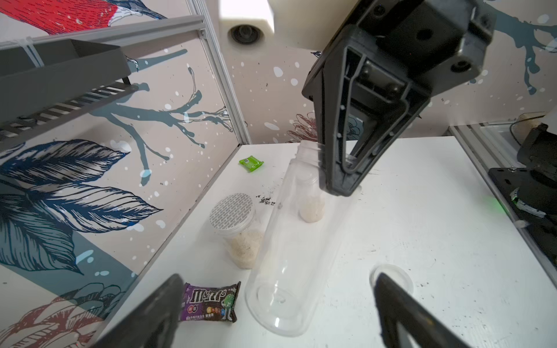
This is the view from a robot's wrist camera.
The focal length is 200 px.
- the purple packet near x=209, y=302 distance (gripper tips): 320 mm
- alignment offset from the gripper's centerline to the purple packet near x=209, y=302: left 118 mm / down 260 mm
